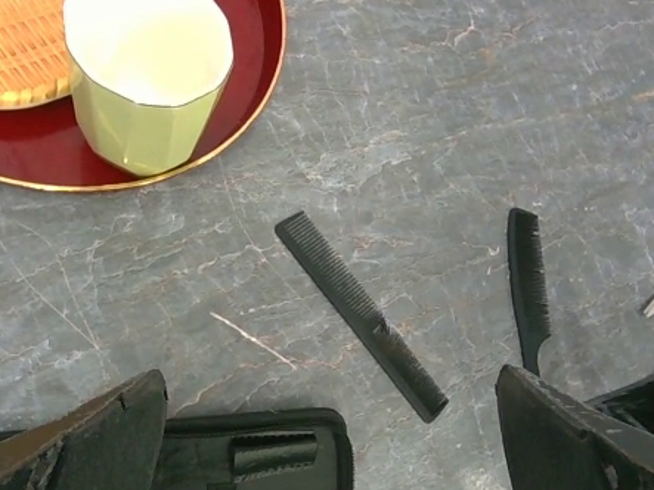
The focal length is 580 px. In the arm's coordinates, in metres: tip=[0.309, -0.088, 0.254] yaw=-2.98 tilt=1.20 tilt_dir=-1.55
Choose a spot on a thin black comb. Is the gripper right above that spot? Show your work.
Thin black comb: at (301, 236)
Going straight down, the gripper lands at: (209, 443)
Gap right in the picture ≈ 0.061 m
Gap up in the picture ≈ 0.151 m
Picture right, in the arm's axes = (cos(yaw), sin(yaw)) = (cos(-2.98), sin(-2.98)) = (-0.987, -0.161)
Picture up, in the arm's axes = (-sin(yaw), cos(yaw)) = (0.161, -0.987)
Move = gap right × picture right + gap up × picture up = 0.061 × (-0.987, -0.161) + 0.151 × (0.161, -0.987) = (-0.036, -0.159) m
Target = tip + move = (0.309, -0.088) + (-0.036, -0.159) = (0.273, -0.247) m
Length of the move = √((-0.036)² + (-0.159)²) = 0.163 m
Lined up (within 0.02 m)? 0.163 ≥ 0.02, so no
